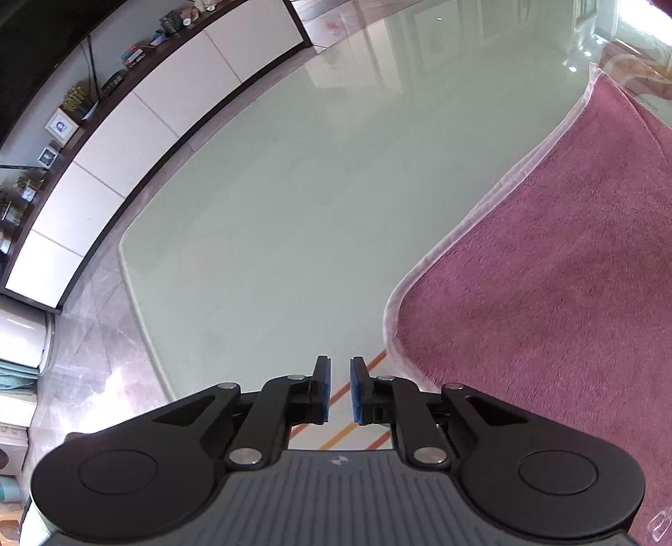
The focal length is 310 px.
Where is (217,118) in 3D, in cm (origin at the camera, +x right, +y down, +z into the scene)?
(-56.1, -79.1, 123.4)

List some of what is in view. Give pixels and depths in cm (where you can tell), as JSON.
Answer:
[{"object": "glass table", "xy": [273, 210]}, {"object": "towel", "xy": [567, 273], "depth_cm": 15.9}, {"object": "long white cabinet", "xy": [139, 139], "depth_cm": 105.7}]

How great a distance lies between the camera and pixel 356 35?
1.067 ft

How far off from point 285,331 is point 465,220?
14.5 centimetres

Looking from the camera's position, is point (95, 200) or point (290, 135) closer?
point (290, 135)

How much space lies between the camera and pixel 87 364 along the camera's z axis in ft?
3.369

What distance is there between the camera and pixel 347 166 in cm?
24.6

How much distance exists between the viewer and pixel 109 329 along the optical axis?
1.022m

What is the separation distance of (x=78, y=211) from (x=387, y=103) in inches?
58.32

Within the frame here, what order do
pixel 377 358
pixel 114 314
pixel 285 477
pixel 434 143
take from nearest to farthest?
pixel 285 477 < pixel 377 358 < pixel 434 143 < pixel 114 314

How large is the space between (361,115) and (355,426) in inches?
10.25

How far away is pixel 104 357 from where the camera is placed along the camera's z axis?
3.239ft

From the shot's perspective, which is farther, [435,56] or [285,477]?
[435,56]

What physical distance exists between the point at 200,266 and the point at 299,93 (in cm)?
22.1

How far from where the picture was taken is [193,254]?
270 millimetres

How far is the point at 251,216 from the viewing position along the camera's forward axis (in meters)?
0.261

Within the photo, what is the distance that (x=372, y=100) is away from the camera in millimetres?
267

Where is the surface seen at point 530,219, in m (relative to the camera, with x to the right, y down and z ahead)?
(0.128, -0.045, 0.178)
